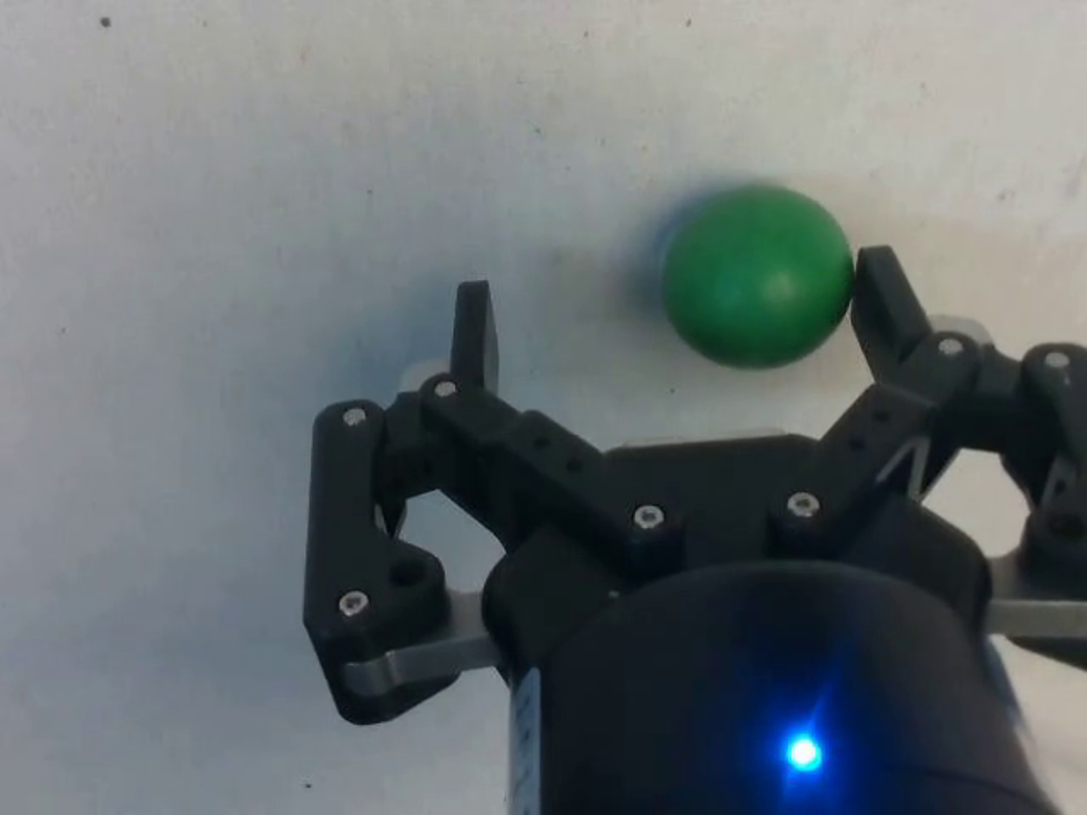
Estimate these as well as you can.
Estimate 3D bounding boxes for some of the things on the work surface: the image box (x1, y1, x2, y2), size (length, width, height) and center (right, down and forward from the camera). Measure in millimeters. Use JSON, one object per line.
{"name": "green ball", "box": [664, 185, 853, 368], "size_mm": [40, 32, 40], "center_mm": [48, -35, 242]}

